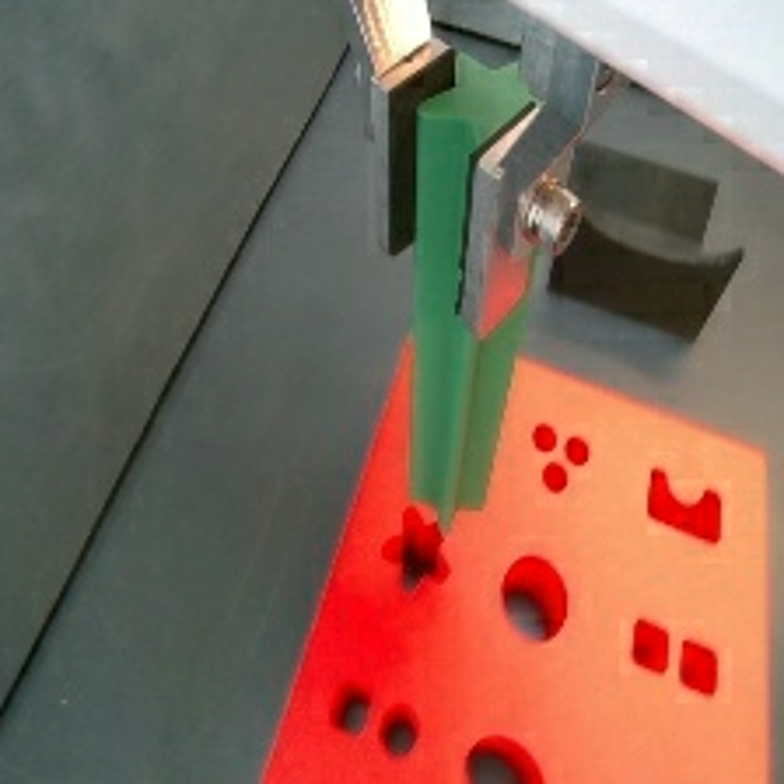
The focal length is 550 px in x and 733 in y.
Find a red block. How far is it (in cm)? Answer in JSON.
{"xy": [565, 635], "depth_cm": 28.8}
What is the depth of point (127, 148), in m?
0.394
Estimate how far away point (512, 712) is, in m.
0.271
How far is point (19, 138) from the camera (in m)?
0.344
